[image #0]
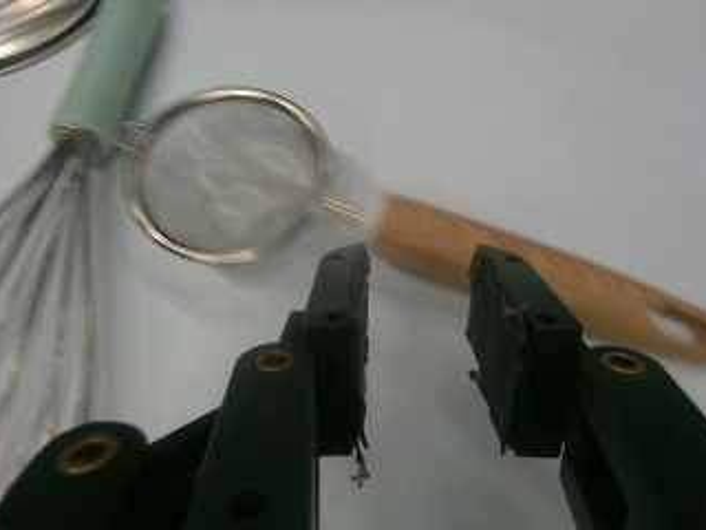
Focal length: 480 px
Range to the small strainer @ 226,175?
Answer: 0.198 m
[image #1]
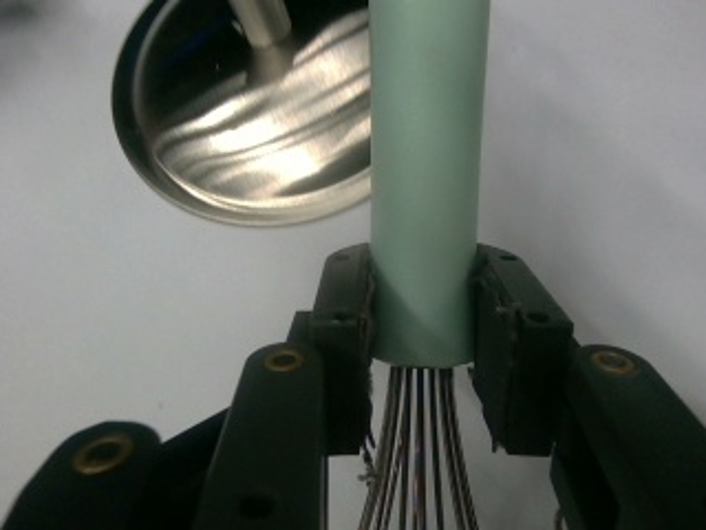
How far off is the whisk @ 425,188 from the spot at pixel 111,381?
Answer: 0.140 m
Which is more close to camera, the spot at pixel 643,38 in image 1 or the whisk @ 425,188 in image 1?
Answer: The whisk @ 425,188 in image 1
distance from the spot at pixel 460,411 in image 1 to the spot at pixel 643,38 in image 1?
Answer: 0.161 m
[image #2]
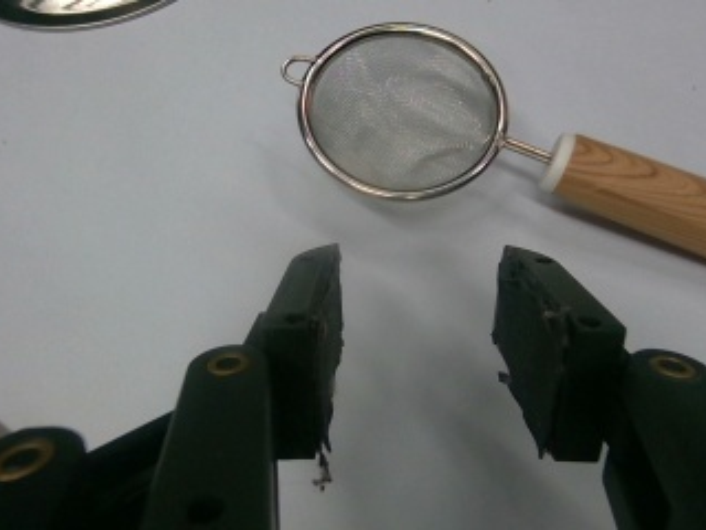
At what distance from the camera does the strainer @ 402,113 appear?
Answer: 0.184 m
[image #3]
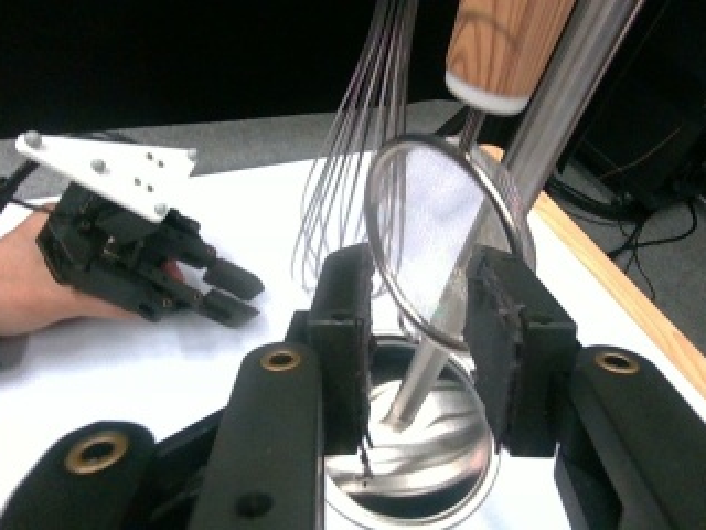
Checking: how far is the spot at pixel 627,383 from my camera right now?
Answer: 0.063 m
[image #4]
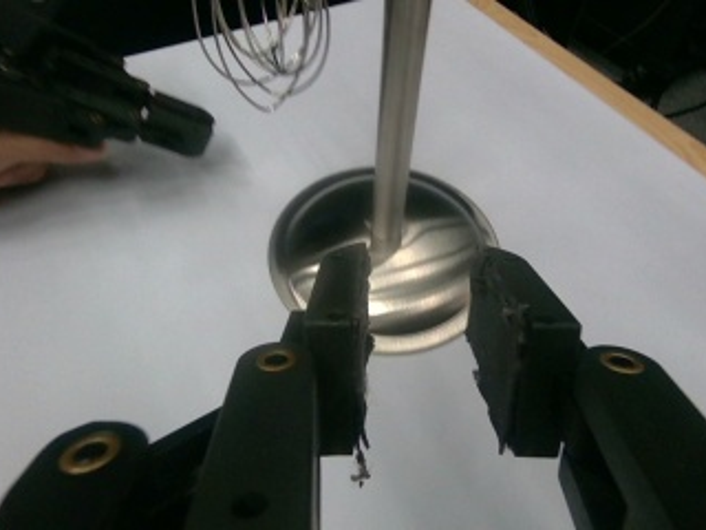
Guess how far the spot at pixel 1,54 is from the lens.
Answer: 0.251 m
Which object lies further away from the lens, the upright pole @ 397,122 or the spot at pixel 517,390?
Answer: The upright pole @ 397,122
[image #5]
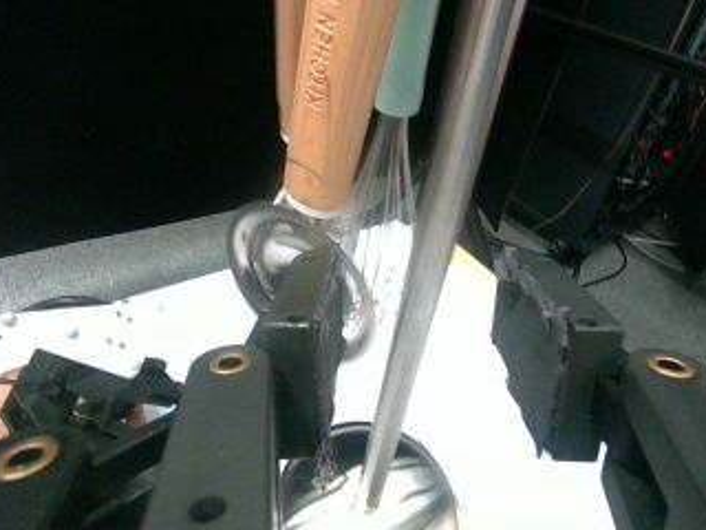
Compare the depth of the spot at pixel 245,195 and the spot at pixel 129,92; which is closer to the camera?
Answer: The spot at pixel 129,92
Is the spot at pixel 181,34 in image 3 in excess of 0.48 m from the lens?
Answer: Yep
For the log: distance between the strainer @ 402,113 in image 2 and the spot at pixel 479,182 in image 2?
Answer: 0.040 m
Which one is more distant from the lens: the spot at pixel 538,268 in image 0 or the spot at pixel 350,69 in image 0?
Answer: The spot at pixel 350,69 in image 0
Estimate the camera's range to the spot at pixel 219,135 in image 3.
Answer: 1.404 m
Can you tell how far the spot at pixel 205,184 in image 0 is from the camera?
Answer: 0.194 m
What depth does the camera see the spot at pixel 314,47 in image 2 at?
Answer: 0.216 m
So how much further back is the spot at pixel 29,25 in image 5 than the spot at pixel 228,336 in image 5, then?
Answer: 0.476 m
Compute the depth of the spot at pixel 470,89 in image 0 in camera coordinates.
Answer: 0.221 m
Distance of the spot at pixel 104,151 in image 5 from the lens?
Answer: 1.154 m
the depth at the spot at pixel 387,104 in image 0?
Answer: 0.218 m
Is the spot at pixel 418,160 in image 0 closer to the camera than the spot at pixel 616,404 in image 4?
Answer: Nope
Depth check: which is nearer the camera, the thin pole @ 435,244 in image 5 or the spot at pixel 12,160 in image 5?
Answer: The thin pole @ 435,244 in image 5
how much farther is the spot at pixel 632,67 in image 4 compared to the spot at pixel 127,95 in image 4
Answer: 1.134 m
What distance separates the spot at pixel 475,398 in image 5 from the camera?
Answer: 0.435 m
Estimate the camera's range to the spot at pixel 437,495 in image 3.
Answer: 0.305 m
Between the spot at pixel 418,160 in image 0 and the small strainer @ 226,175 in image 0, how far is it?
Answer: 0.080 m
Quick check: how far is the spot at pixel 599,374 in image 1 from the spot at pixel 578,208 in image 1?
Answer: 0.115 m
